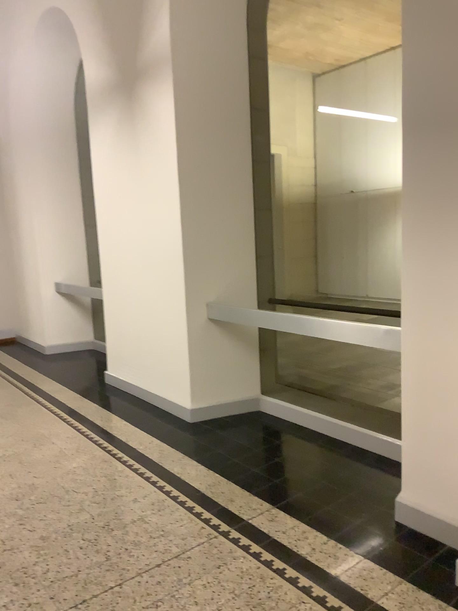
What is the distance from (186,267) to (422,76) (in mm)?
2264

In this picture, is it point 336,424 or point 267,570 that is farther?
point 336,424

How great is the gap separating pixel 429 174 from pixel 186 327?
2.32 metres

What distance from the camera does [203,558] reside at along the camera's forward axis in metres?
2.36

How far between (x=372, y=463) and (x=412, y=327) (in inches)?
47.0

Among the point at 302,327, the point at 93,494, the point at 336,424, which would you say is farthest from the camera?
the point at 336,424

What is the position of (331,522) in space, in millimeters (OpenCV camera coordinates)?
(528, 1141, 2580)

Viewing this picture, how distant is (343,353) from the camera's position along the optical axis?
14.4 feet

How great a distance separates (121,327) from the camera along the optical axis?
16.1 feet

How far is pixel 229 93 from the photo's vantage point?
13.0ft

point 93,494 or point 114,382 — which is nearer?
point 93,494

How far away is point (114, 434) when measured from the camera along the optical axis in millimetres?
3859

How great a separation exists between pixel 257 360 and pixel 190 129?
1.97m

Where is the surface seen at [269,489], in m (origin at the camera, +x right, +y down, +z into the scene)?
(0.24, 1.11, 2.95)

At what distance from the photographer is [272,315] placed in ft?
11.3

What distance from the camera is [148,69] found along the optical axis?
159 inches

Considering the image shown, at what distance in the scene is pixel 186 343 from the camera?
160 inches

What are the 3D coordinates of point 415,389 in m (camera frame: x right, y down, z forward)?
(0.91, 0.44, 2.45)

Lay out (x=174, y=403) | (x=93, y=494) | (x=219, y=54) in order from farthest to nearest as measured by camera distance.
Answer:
(x=174, y=403)
(x=219, y=54)
(x=93, y=494)

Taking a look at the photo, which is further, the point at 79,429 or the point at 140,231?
the point at 140,231

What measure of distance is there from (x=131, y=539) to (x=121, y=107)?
3.56 metres

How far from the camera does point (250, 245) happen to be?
416cm

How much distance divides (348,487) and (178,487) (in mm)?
997
